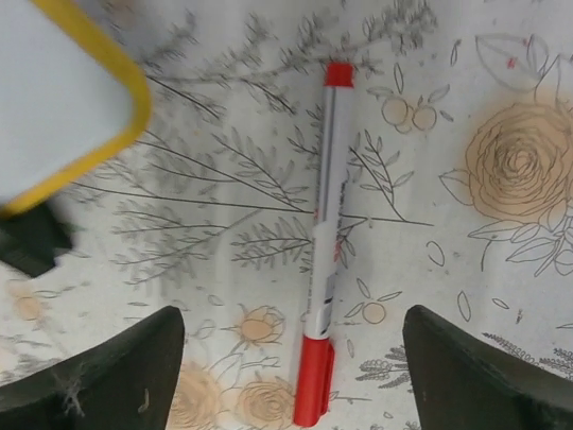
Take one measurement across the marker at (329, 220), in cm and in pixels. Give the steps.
Actual size ≈ 14.3 cm
Endpoints: (310, 426), (344, 63)
Apparent size = √((344 - 310)² + (426 - 63)²) = 365 px
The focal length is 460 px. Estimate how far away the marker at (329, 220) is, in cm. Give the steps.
Depth = focal length · actual size / apparent size = 460 · 14.3 / 365 = 18.0 cm
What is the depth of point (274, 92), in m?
0.162
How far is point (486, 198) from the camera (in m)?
0.165
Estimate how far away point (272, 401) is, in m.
0.203
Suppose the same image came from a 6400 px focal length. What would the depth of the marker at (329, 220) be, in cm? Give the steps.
Depth = focal length · actual size / apparent size = 6400 · 14.3 / 365 = 250.7 cm
